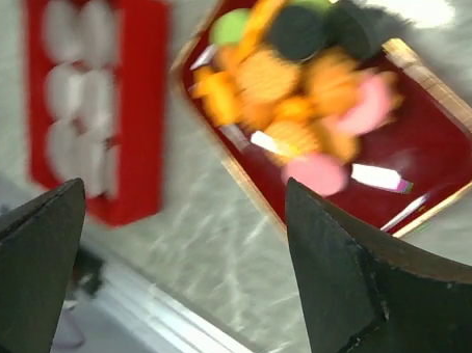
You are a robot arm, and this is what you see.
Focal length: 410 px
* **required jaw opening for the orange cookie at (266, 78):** 4.4 cm
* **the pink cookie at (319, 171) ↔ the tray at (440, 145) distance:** 8.3 cm
